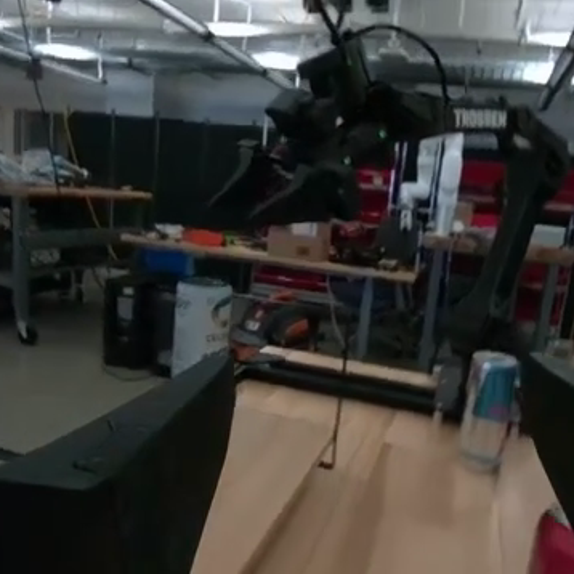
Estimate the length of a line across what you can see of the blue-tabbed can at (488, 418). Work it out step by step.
Physical size ≈ 14.3 cm
Edges: (481, 469), (499, 353)
Size in the image = sqrt((499 - 481)^2 + (469 - 353)^2) = 117 px
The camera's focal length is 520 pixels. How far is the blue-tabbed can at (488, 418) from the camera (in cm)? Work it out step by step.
Depth = focal length * physical size / size in the image = 520 * 14.3 / 117 = 63.6 cm
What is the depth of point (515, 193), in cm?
73.5
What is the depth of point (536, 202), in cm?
72.4
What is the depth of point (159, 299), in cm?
332.1
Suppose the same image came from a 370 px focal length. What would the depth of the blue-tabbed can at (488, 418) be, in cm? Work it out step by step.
Depth = focal length * physical size / size in the image = 370 * 14.3 / 117 = 45.2 cm
